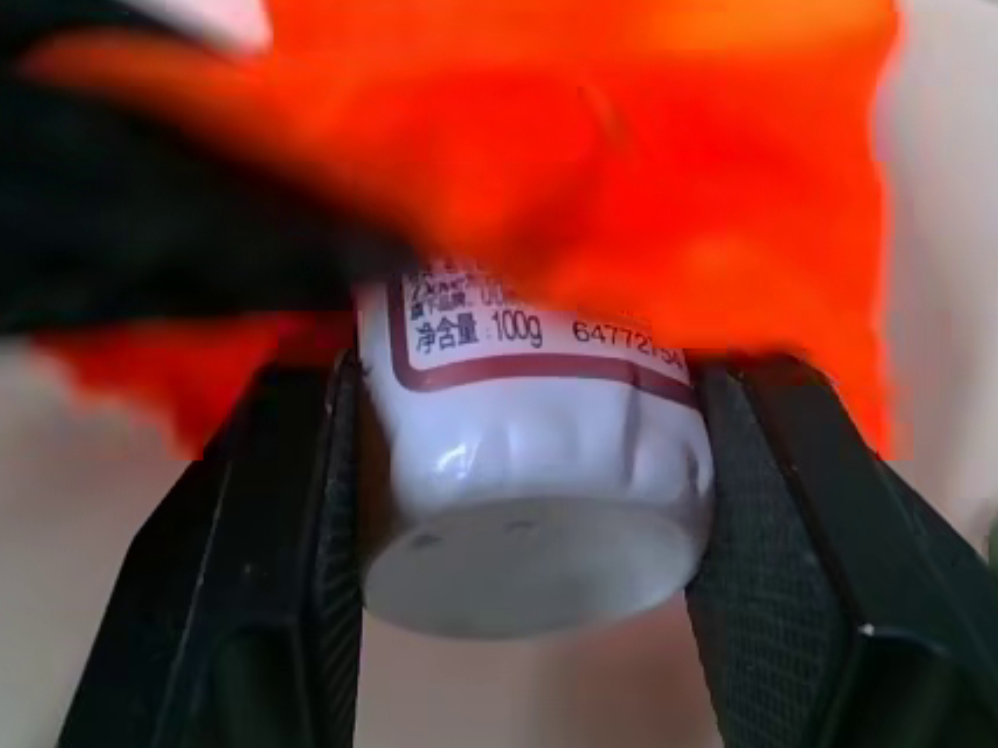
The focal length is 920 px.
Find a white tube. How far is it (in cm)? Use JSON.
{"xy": [534, 463], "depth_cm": 6.9}
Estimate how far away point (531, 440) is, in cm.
7.0
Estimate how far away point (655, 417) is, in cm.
7.5
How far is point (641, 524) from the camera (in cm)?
7.4
